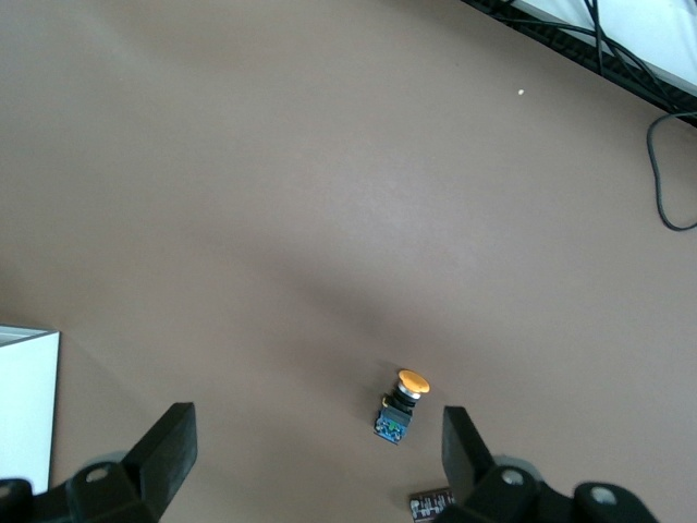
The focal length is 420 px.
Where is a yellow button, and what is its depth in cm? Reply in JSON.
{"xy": [412, 381], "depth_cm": 48.7}
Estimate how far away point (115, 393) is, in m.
0.548
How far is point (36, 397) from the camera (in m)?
0.516
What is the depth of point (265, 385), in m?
0.529
